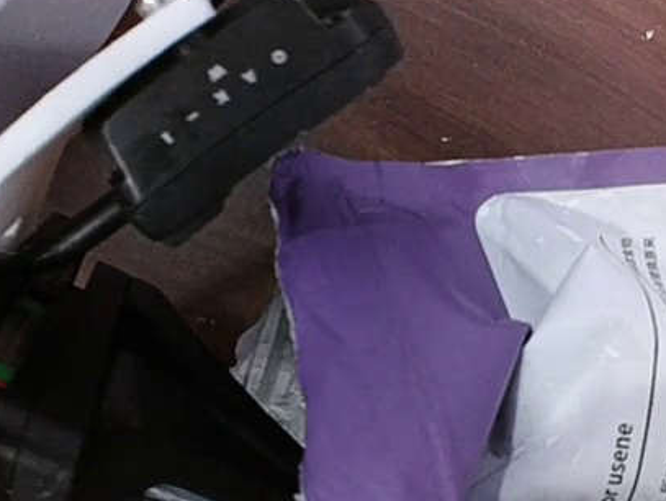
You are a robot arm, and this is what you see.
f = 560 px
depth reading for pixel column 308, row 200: 4.4 in.
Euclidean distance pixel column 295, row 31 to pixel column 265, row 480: 3.4 in.
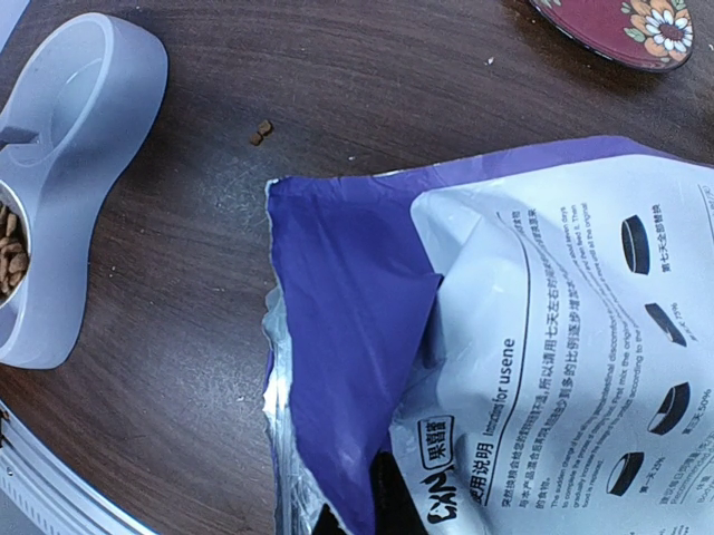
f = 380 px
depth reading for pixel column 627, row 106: 7.8 in.
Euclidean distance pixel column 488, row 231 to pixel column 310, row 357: 2.1 in.
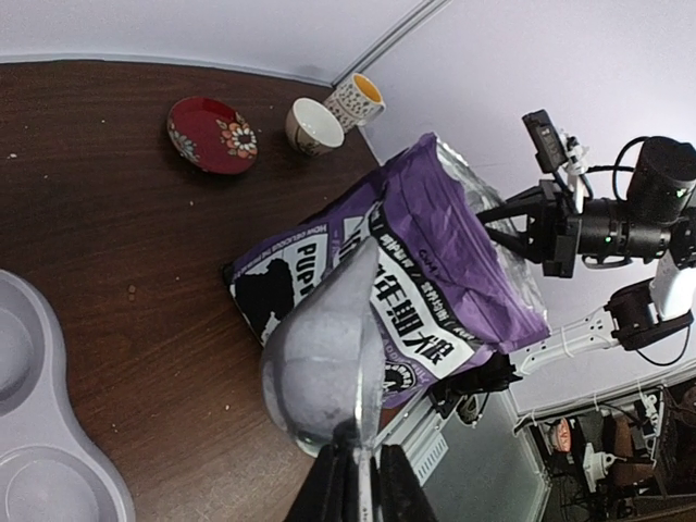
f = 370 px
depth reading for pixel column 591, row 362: 28.2 in.
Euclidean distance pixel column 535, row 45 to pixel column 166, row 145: 29.5 in.
